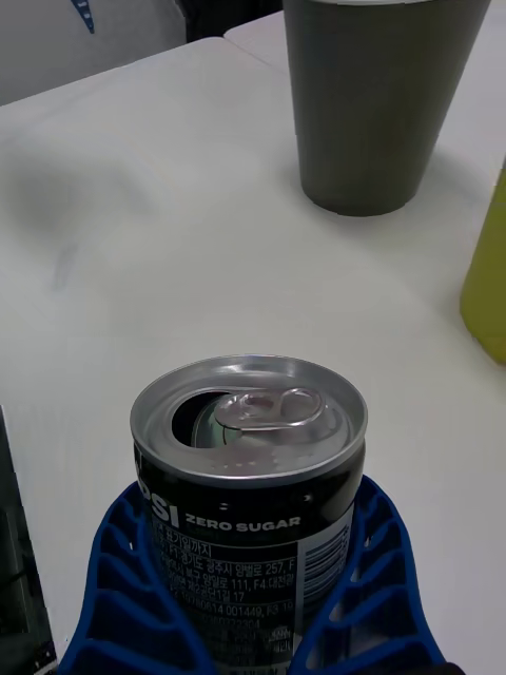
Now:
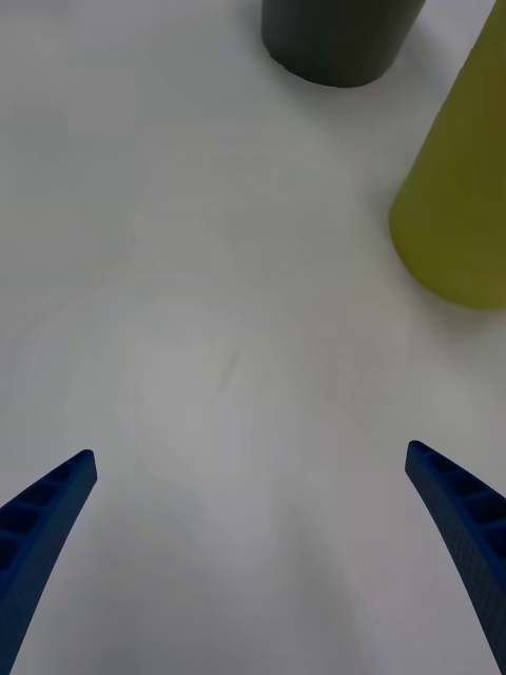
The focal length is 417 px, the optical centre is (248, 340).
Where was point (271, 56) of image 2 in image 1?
[314, 203]
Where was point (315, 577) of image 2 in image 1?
out of view
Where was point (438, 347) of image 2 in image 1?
out of view
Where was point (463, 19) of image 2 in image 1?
[469, 136]
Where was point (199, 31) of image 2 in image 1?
[251, 198]
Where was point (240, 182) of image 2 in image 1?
[314, 314]
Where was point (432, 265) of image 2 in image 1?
out of view
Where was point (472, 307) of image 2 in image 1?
out of view
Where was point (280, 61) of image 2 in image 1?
[323, 206]
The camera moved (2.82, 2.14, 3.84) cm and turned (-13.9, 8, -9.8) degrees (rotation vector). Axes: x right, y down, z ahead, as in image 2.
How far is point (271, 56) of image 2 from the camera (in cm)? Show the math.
Same point in image 1: (314, 203)
Lens distortion: too large to triangulate
Estimated depth ≈ 44.8 cm
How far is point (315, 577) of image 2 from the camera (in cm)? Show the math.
Same point in image 1: out of view, so can't triangulate
Estimated depth ≈ 27.0 cm
